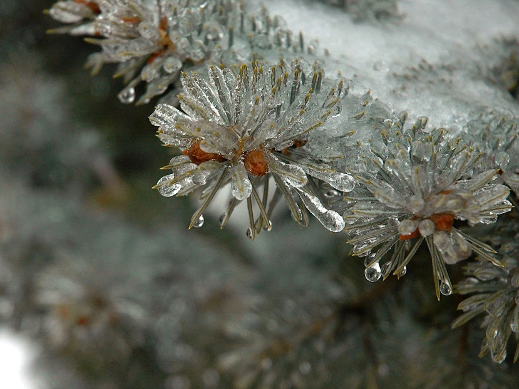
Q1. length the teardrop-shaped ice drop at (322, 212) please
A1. approx. 14 millimeters

